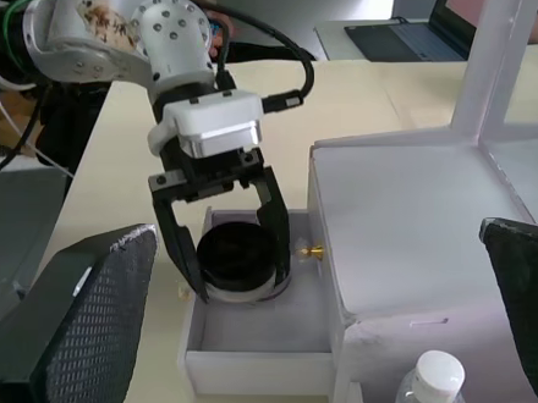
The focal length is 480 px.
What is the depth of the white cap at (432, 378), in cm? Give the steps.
Physical size ≈ 2.2 cm
Edges: (416, 375), (461, 386)
Size in pixels = sqrt((461 - 416)^2 + (386 - 375)^2) = 46 px
Distance from the camera = focal length * physical size / size in pixels = 480 * 2.2 / 46 = 23.0 cm
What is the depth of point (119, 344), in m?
0.080
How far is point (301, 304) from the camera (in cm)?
39.9
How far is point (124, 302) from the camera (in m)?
0.082
